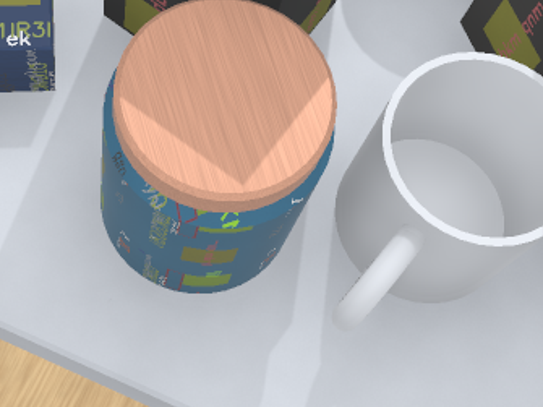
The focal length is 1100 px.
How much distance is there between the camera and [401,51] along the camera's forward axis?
1.600ft

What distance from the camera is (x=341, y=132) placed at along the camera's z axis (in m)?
0.470

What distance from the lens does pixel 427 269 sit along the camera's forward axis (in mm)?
412

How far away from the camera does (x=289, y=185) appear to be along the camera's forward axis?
0.343 meters

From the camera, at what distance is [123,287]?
43.4 centimetres

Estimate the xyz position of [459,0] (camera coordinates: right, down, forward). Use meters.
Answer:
(0.085, -0.091, 0.501)

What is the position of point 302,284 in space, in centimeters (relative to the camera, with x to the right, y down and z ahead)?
(1.2, 3.2, 44.6)

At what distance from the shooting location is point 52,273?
431 mm

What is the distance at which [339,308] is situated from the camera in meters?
0.392

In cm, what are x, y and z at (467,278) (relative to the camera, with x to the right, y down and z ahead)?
(7.2, 2.7, 41.6)

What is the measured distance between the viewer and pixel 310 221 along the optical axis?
455 millimetres

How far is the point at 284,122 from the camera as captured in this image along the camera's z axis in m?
0.347
